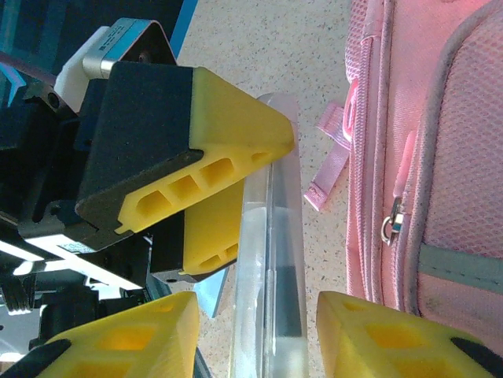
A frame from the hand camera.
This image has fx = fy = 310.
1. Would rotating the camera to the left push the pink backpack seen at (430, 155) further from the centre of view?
yes
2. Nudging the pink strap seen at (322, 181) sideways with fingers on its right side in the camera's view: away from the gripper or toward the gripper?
toward the gripper
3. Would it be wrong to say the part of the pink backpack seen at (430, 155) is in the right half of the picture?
no
